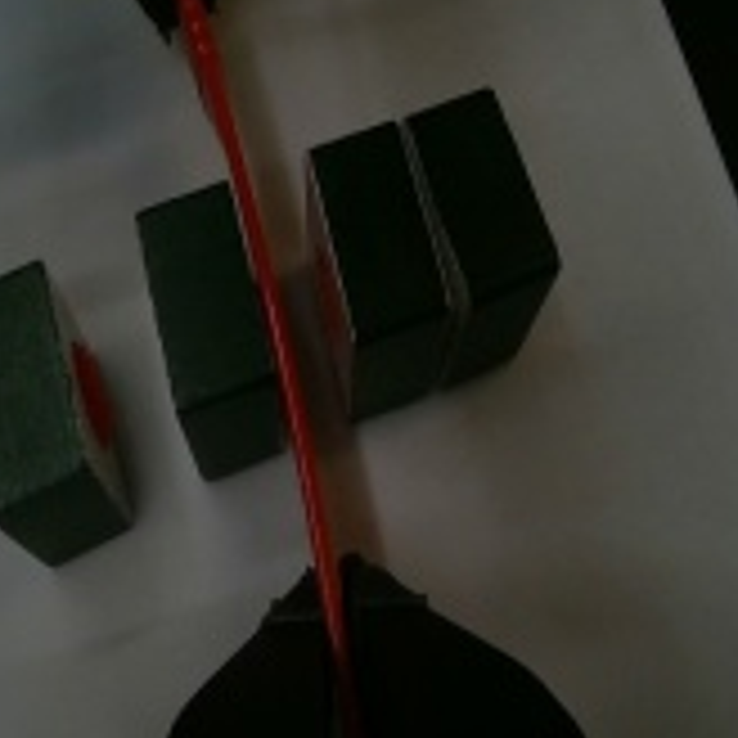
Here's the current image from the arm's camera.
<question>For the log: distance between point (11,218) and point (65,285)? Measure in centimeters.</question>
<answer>2.1 centimeters</answer>
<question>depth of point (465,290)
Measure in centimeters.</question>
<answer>12.3 centimeters</answer>
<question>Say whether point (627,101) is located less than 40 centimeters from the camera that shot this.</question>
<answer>yep</answer>
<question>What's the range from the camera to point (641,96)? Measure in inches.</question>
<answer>7.1 inches</answer>
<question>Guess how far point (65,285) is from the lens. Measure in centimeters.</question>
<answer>15.9 centimeters</answer>
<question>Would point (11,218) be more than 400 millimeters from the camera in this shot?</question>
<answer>nope</answer>
